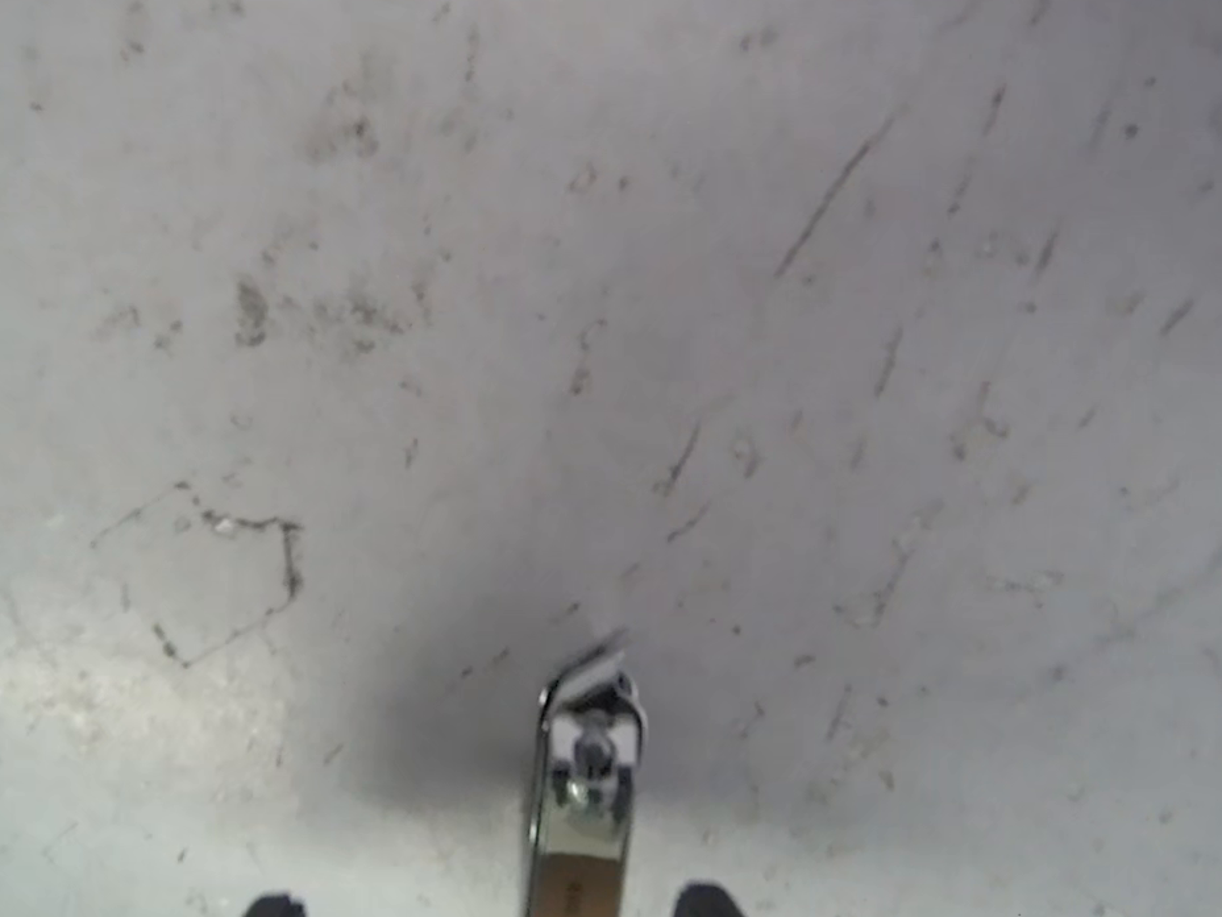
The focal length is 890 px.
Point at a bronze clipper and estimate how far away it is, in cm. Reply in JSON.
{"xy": [562, 893], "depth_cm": 10.9}
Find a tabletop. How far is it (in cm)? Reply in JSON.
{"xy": [1013, 214], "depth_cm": 10.2}
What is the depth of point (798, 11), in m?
0.098
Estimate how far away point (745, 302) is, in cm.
10.4
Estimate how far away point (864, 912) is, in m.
0.119
